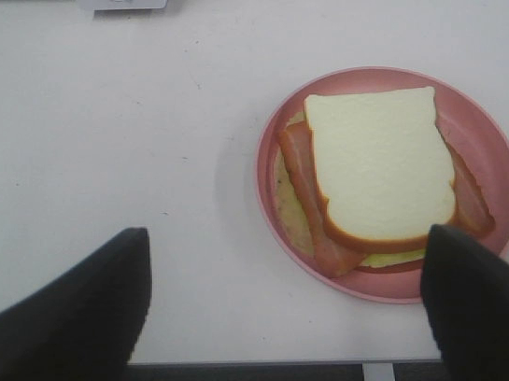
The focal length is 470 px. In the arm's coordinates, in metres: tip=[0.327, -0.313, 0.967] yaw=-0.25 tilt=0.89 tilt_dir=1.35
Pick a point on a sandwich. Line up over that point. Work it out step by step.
Sandwich: at (380, 167)
Going straight down, the gripper lands at: (288, 353)
Error right in the picture ≈ 0.068 m
Error up in the picture ≈ 0.121 m
Picture right, in the arm's axes = (cos(yaw), sin(yaw)) = (cos(-0.25), sin(-0.25)) = (0.969, -0.247)
Picture up, in the arm's axes = (-sin(yaw), cos(yaw)) = (0.247, 0.969)
Move = error right · picture right + error up · picture up = 0.068 · (0.969, -0.247) + 0.121 · (0.247, 0.969) = (0.096, 0.100) m
New position = tip + move = (0.327, -0.313) + (0.096, 0.100) = (0.423, -0.213) m
Length of the move = √(0.096² + 0.100²) = 0.139 m
Lined up before moving (within 0.02 m)? 0.139 ≥ 0.02, so no
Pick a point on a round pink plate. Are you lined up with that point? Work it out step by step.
Round pink plate: at (483, 143)
Going straight down, the gripper lands at: (288, 353)
Error right in the picture ≈ 0.165 m
Error up in the picture ≈ 0.160 m
Picture right, in the arm's axes = (cos(yaw), sin(yaw)) = (cos(-0.25), sin(-0.25)) = (0.969, -0.247)
Picture up, in the arm's axes = (-sin(yaw), cos(yaw)) = (0.247, 0.969)
Move = error right · picture right + error up · picture up = 0.165 · (0.969, -0.247) + 0.160 · (0.247, 0.969) = (0.199, 0.114) m
New position = tip + move = (0.327, -0.313) + (0.199, 0.114) = (0.526, -0.199) m
Length of the move = √(0.199² + 0.114²) = 0.229 m
Lined up (within 0.02 m)? 0.229 ≥ 0.02, so no
